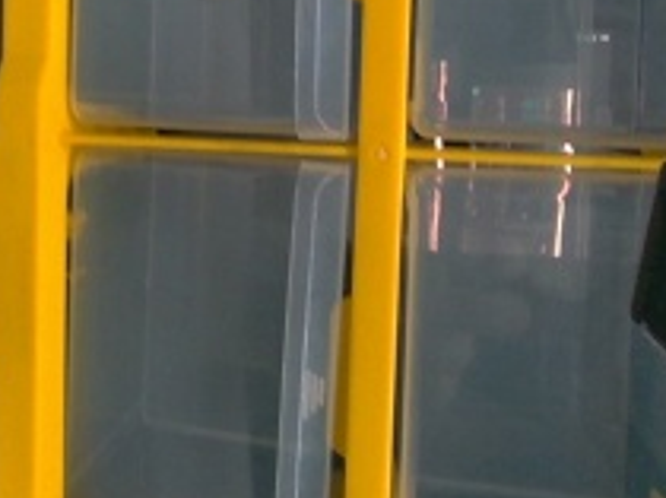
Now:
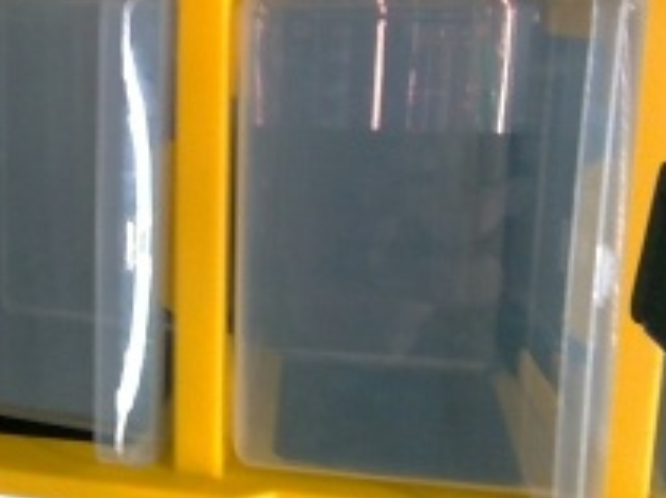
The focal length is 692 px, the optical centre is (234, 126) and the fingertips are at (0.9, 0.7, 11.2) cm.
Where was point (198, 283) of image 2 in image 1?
[368, 427]
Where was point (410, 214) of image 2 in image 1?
[561, 371]
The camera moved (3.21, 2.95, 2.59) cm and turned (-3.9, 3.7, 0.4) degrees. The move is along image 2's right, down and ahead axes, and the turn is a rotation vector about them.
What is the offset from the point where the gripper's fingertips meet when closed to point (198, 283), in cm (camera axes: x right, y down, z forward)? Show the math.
In image 1: (368, 427)
Lens distortion: small
Without the rotation = (368, 427) rotated by (3.9, -3.7, -0.4) degrees = (321, 369)
Shift in x = 321 − 198 = 123 px
Pixels from centre = 321 − 234 = 87 px
Depth = (focal length × move right − pixels from centre × move ahead) ÷ shift = (692 × 3.21 − 87 × 2.59) ÷ 123 = (2221.32 − 225.33) ÷ 123 = 1995.99 ÷ 123 = 16.2 cm
Right of the camera = (x − centre x) × depth ÷ focal length = (198 − 234) × 16.2 ÷ 692 = -0.8 cm
Down from the camera = (y − centre y) × depth ÷ focal length = (283 − 126) × 16.2 ÷ 692 = 3.7 cm
Offset = (right, down, depth) − fingertips = (-0.8, 3.7, 16.2) − (0.9, 0.7, 11.2) = (-1.7, 3.0, 5.0) cm
Between the fingers? no
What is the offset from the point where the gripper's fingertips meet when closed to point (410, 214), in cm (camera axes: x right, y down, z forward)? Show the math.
In image 1: (561, 371)
Lens distortion: small
Without the rotation = (561, 371) rotated by (3.9, -3.7, -0.4) degrees = (503, 311)
Shift in y = 311 − 214 = 97 px
Pixels from centre = 311 − 126 = 185 px
Depth = (focal length × move down − pixels from centre × move ahead) ÷ shift = (692 × 2.95 − 185 × 2.59) ÷ 97 = (2041.4 − 479.15) ÷ 97 = 1562.25 ÷ 97 = 16.1 cm
Right of the camera = (x − centre x) × depth ÷ focal length = (410 − 234) × 16.1 ÷ 692 = 4.1 cm
Down from the camera = (y − centre y) × depth ÷ focal length = (214 − 126) × 16.1 ÷ 692 = 2.0 cm
Offset = (right, down, depth) − fingertips = (4.1, 2.0, 16.1) − (0.9, 0.7, 11.2) = (3.2, 1.3, 4.9) cm
Between the fingers? no
